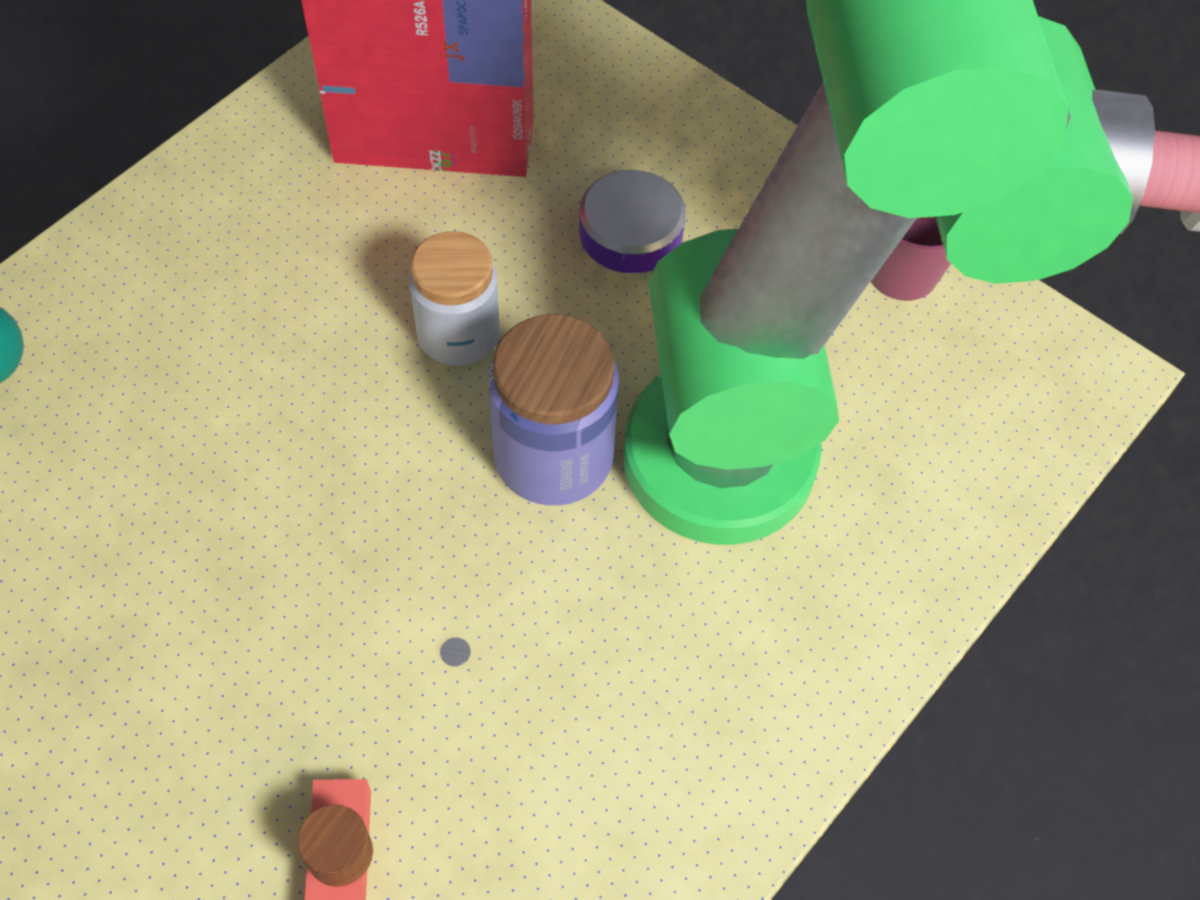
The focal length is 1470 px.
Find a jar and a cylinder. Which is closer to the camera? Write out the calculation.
Jar: at (455, 298), depth ≈ 105.7 cm
Cylinder: at (335, 845), depth ≈ 89.0 cm
Comparison: 89.0 < 105.7
Closer to the camera: cylinder
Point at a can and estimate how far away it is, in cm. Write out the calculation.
Location: (631, 220)
Edges: (579, 222), (684, 222)
Span in the image = 684 - 579 = 105 px
True span ≈ 8.3 cm
Depth = focal length · true span / span in the image = 1470 · 8.3 / 105 = 116.2 cm
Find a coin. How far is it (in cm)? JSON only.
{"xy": [455, 652], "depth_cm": 101.7}
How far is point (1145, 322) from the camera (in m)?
1.939
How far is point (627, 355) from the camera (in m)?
1.144
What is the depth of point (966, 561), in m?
1.064
